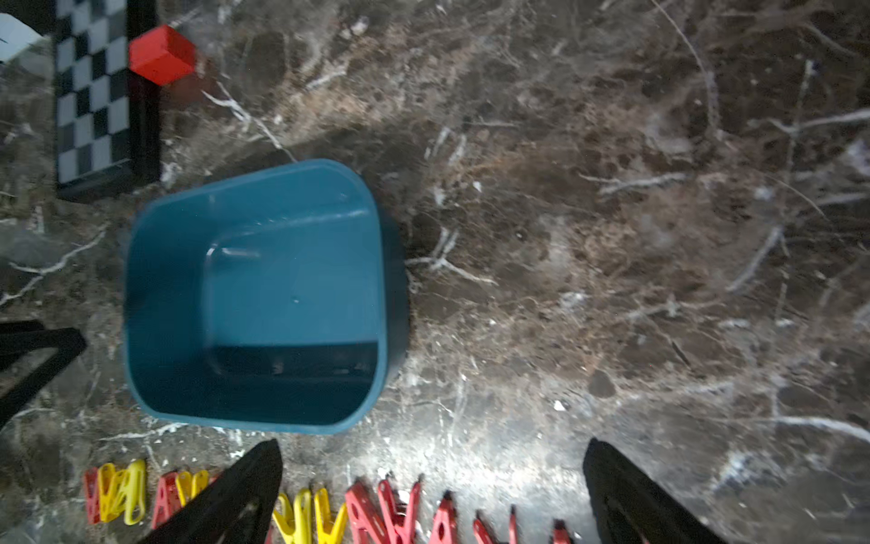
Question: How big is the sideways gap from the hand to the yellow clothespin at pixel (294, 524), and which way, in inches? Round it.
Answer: left 5

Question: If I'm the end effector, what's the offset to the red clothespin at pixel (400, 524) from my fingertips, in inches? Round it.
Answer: left 1 / down 7 / forward 3

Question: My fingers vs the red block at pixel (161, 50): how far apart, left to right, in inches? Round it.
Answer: left 11

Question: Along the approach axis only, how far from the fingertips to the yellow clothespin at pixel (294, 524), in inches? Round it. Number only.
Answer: 3

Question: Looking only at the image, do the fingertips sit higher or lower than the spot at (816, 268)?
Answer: lower

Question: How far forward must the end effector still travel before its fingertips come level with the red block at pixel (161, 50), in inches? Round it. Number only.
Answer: 12

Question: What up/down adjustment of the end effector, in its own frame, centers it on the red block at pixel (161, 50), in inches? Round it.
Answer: up 6

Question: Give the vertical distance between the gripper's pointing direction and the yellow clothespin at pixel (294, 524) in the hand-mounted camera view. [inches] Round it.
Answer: down 8

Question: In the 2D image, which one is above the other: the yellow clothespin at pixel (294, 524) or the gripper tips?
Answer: the gripper tips

